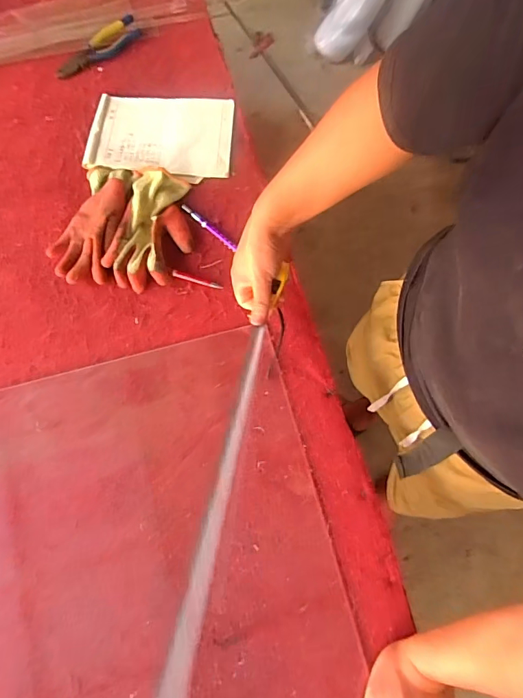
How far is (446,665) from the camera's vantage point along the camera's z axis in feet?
1.62

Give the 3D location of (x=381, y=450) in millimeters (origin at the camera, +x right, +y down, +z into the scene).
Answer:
(432, 363, 1522)

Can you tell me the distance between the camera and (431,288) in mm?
455

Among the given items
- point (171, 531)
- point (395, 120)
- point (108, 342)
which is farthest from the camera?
point (108, 342)

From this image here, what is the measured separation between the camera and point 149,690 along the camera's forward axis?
1.830ft

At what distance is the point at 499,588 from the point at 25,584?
4.590ft

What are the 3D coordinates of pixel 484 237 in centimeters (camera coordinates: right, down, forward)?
(16.4, -8.2, 31.3)

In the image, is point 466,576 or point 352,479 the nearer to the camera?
point 352,479

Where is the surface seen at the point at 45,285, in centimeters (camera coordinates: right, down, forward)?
(-37.0, -10.9, 72.7)

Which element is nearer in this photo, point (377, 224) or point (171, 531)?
point (171, 531)

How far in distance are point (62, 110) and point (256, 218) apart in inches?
22.39

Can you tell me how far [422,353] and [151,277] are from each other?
0.46 m

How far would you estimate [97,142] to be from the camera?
809mm

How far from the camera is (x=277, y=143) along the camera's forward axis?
198.1cm

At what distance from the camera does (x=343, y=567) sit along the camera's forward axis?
1.964 feet

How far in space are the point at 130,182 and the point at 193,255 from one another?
18.4cm

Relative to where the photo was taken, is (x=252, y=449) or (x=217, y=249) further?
(x=217, y=249)

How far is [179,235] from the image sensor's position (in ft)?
2.41

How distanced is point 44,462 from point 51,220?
1.382 ft

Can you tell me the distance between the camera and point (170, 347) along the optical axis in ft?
2.27

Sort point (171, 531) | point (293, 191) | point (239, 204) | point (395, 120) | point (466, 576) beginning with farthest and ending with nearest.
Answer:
1. point (466, 576)
2. point (239, 204)
3. point (171, 531)
4. point (293, 191)
5. point (395, 120)

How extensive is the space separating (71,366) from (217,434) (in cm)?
26.2

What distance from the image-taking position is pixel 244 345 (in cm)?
69.2
